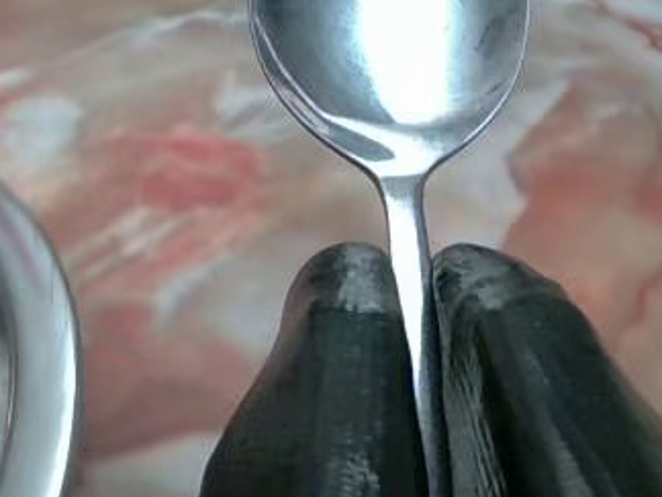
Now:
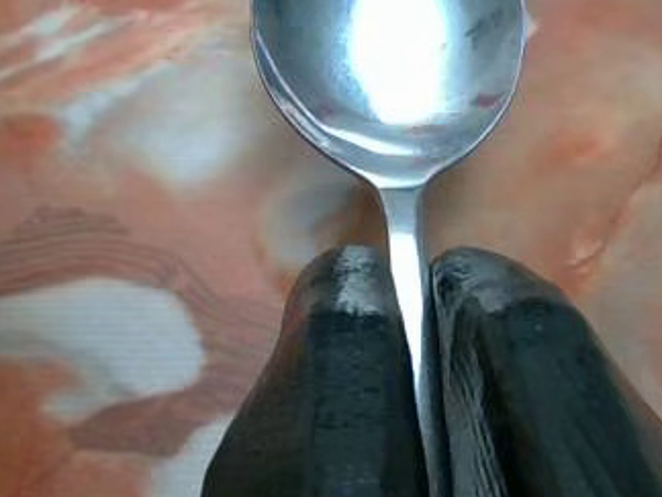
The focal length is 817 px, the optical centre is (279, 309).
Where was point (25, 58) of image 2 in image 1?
[112, 254]
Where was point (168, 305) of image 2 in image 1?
hidden
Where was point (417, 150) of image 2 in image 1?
moved
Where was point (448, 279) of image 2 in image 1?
on the gripper
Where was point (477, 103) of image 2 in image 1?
moved
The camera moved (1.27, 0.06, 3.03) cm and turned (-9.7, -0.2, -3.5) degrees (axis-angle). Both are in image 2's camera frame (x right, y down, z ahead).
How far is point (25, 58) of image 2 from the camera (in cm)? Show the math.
In image 1: (112, 254)
Lens distortion: small
Corrected for the turn = (112, 254) rotated by (9.7, 0.2, 3.5) degrees = (119, 102)
Disparity in x = 119 - 25 = 94 px
Pixels from centre = 119 - 279 = -160 px
Depth = (focal length × move right - pixels from centre × move ahead) / disparity = (817 × 1.27 - (-160) × 3.03) / 94 = (1037.59 - (-484.8)) / 94 = 1522.39 / 94 = 16.2 cm
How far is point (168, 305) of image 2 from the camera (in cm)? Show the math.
In image 1: hidden, so can't triangulate
Estimated depth ≈ 11.3 cm
